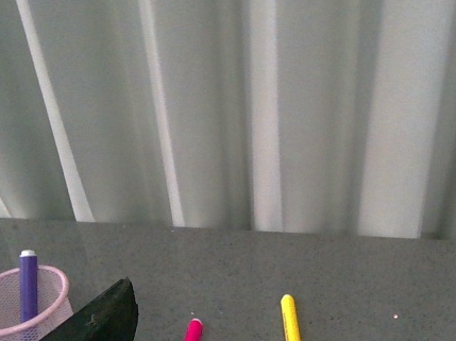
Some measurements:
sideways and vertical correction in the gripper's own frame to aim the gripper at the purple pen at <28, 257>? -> 23.8 cm to the left, 18.0 cm down
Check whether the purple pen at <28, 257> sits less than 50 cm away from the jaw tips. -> yes
